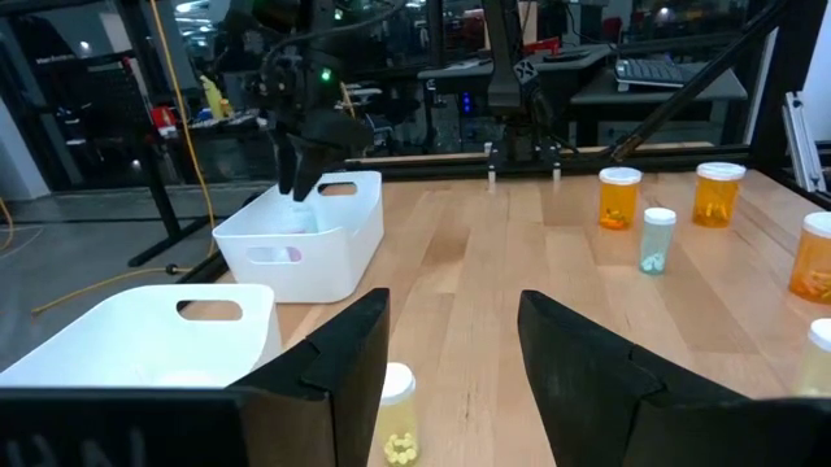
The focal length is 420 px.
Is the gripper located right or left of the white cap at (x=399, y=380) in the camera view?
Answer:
right
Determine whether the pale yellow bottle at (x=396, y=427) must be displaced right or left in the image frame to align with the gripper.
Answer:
right
